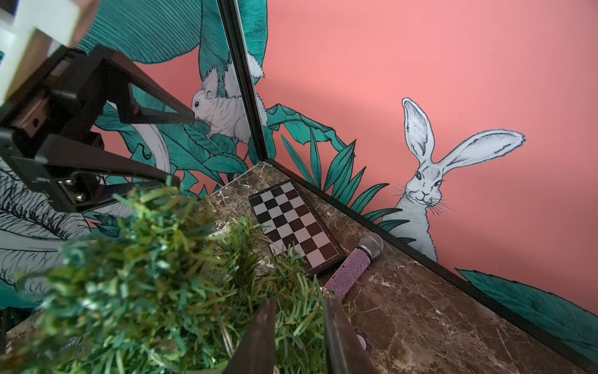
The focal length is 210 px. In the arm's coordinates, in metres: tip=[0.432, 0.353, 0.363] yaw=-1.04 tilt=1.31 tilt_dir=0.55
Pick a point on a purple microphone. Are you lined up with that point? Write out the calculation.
Purple microphone: pixel (368, 250)
Where the gripper would land, going straight down: below the image
Error right in the image: about 0.133 m
Error up in the image: about 0.220 m
Image right, in the arm's axes = (cos(yaw), sin(yaw)) = (cos(-1.04), sin(-1.04)) = (0.506, -0.862)
Image up, in the arm's axes = (-sin(yaw), cos(yaw)) = (0.862, 0.506)
Move = error right * image right + error up * image up = 0.133 * (0.506, -0.862) + 0.220 * (0.862, 0.506) = (0.257, -0.003) m
Target = tip + move = (0.432, 0.353) + (0.257, -0.003) = (0.689, 0.350) m
Length of the move = sqrt(0.257^2 + (-0.003)^2) = 0.257 m
Lined up (within 0.02 m)? 0.257 >= 0.02, so no
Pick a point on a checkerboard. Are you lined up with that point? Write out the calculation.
Checkerboard: pixel (289, 218)
Where the gripper would land, going straight down: below the image
Error right in the image: about -0.038 m
Error up in the image: about 0.318 m
Image right, in the arm's axes = (cos(yaw), sin(yaw)) = (cos(-1.04), sin(-1.04)) = (0.506, -0.862)
Image up, in the arm's axes = (-sin(yaw), cos(yaw)) = (0.862, 0.506)
Move = error right * image right + error up * image up = -0.038 * (0.506, -0.862) + 0.318 * (0.862, 0.506) = (0.255, 0.194) m
Target = tip + move = (0.432, 0.353) + (0.255, 0.194) = (0.687, 0.547) m
Length of the move = sqrt(0.255^2 + 0.194^2) = 0.320 m
Lined up (within 0.02 m)? 0.320 >= 0.02, so no
